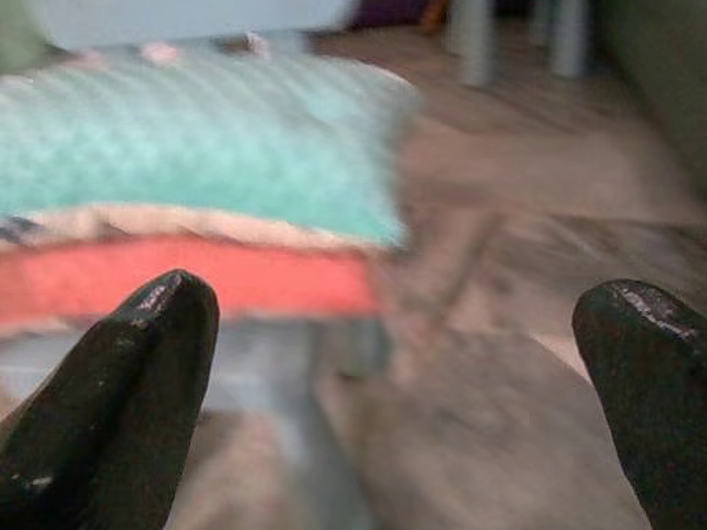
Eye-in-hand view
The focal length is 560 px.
* **closer to camera (point 658,270 vs point 168,193):** Point 168,193
* **closer to camera (point 378,251 vs point 394,342):** Point 378,251
* **closer to camera (point 250,222 vs point 25,355):** Point 250,222
* **point 94,72 z distance from camera:** 0.513 m
